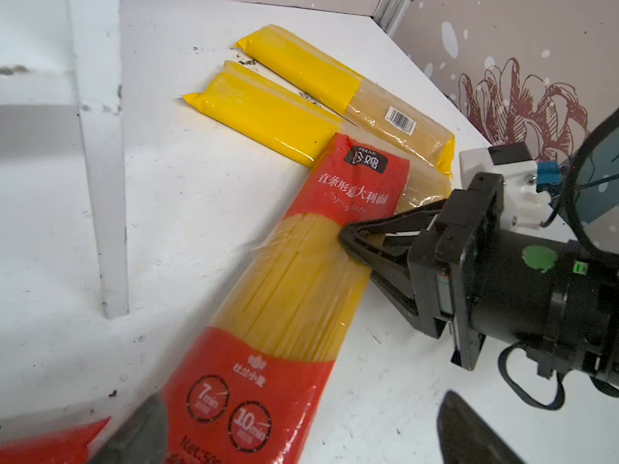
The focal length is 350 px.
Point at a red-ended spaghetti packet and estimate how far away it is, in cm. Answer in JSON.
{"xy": [242, 393], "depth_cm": 18.2}
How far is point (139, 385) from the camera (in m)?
0.200
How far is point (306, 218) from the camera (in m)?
0.265
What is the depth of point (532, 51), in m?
0.535
